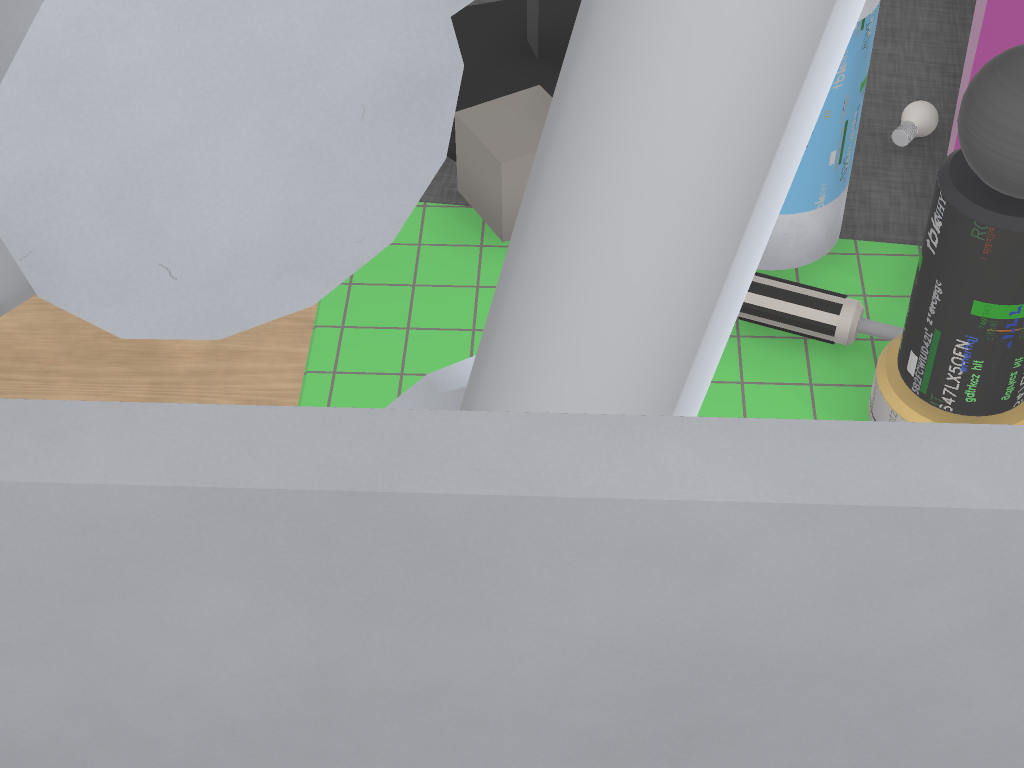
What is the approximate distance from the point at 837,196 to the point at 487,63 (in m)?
0.270

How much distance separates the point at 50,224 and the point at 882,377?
1.823 ft

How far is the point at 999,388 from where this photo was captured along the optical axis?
0.754 meters

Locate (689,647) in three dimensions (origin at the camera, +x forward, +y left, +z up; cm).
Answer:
(30.0, -3.3, -5.0)

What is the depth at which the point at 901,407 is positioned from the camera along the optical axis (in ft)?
2.557

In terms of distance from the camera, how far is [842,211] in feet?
2.974

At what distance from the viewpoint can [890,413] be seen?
2.577ft

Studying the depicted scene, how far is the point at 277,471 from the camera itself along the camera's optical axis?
277 mm

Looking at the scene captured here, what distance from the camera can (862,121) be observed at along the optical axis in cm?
100.5

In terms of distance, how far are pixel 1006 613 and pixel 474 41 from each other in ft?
2.694

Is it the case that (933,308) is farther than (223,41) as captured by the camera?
Yes

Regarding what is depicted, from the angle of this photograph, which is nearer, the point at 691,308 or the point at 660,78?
the point at 660,78

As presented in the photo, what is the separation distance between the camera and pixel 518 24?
1.071 metres

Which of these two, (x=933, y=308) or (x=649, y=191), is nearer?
(x=649, y=191)

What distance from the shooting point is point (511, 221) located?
0.916 m

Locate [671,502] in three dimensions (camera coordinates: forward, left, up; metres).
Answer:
(0.272, -0.027, -0.020)

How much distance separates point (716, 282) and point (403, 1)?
19.1 cm
